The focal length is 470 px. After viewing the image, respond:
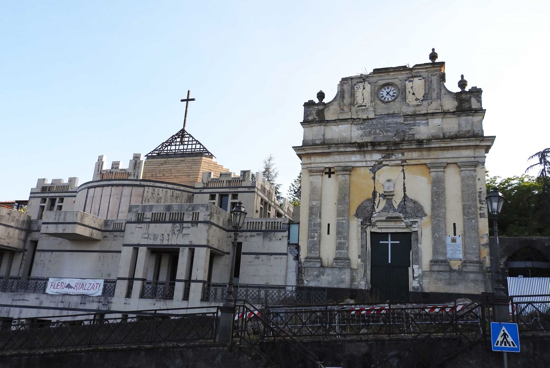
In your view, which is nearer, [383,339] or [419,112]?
[383,339]

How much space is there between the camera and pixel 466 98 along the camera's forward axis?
2334 cm

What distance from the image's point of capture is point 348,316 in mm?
15352

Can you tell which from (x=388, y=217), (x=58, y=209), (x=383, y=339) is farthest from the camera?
(x=58, y=209)

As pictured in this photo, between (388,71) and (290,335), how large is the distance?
646 inches

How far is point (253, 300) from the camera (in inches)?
888

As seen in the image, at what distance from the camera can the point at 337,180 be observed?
24016 millimetres

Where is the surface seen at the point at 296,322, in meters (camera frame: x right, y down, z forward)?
(0.65, 4.25, 14.27)

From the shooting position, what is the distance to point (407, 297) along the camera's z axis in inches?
851

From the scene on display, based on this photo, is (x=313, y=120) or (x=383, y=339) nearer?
(x=383, y=339)

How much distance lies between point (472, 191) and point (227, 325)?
14186mm

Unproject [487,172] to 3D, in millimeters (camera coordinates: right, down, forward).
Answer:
(18684, -998, 40969)

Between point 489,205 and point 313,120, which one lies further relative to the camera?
point 313,120

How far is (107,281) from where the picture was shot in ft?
82.0

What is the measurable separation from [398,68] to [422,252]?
9698 mm

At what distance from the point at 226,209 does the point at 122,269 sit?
9037 millimetres

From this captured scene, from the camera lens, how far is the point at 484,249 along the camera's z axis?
68.9ft

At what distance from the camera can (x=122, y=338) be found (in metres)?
14.5

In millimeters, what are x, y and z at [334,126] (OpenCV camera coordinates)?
(3175, -3038, 24781)

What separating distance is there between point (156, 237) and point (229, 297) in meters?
11.9

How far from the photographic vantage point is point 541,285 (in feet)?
66.3

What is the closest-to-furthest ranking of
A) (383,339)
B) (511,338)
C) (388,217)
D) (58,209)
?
(511,338) < (383,339) < (388,217) < (58,209)

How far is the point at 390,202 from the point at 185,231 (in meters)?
10.5
